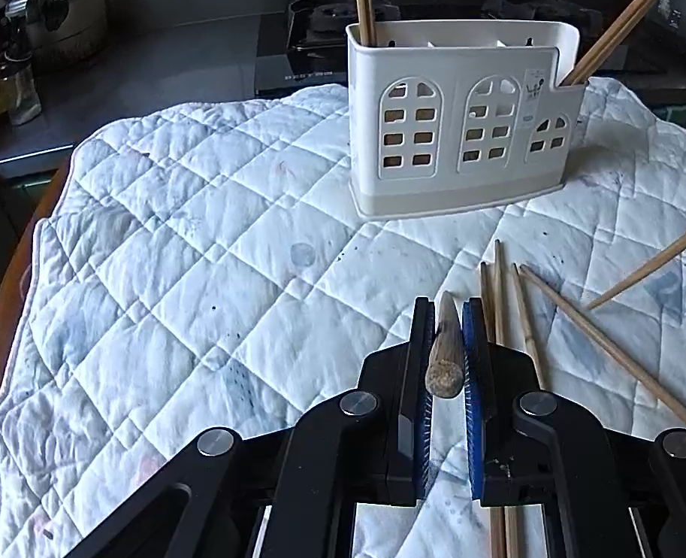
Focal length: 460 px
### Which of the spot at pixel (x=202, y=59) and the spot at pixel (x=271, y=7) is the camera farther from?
The spot at pixel (x=271, y=7)

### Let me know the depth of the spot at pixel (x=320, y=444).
0.077 meters

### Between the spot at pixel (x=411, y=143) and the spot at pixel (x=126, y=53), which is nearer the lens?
The spot at pixel (x=411, y=143)

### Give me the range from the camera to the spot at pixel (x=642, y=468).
0.064 meters

